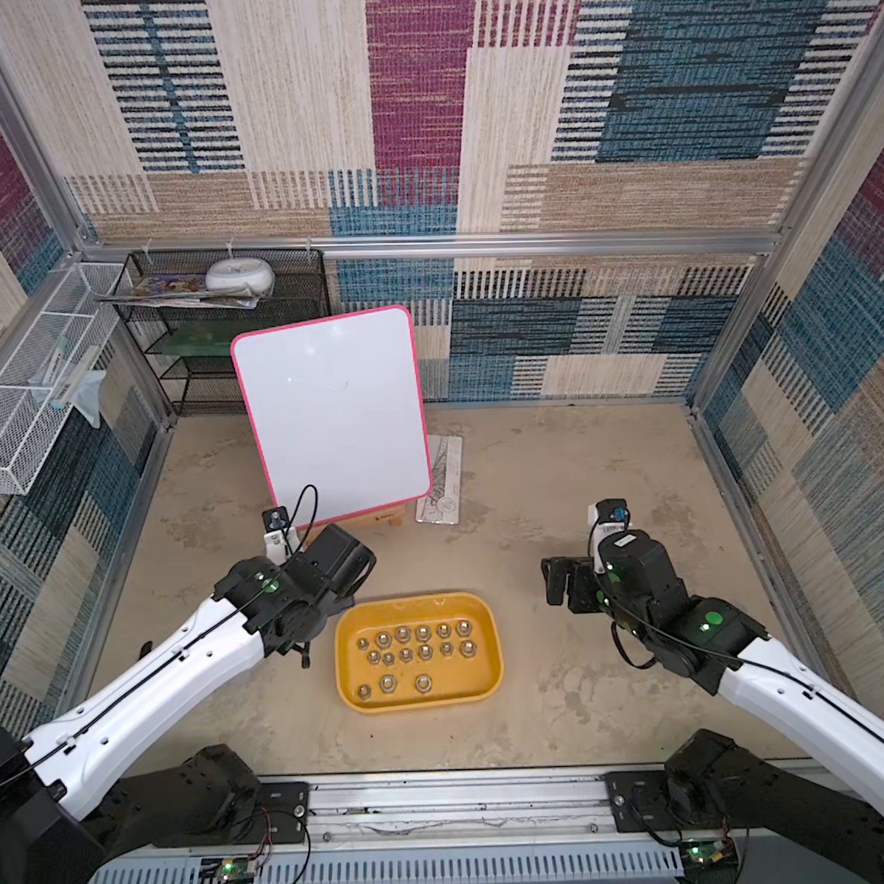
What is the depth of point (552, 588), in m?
0.724
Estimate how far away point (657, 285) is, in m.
1.058
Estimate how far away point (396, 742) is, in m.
0.811
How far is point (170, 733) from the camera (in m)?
0.469
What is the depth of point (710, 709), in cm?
83.8
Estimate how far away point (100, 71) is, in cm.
75.9
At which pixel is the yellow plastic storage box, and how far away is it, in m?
(424, 650), 0.878 m
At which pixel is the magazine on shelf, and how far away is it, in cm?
(155, 292), 92.5 cm
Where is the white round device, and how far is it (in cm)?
(249, 275), 90.1 cm
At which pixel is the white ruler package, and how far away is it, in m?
(440, 504), 1.056 m
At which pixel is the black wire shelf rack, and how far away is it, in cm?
(186, 309), 81.6 cm
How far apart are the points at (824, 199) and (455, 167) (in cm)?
58.4
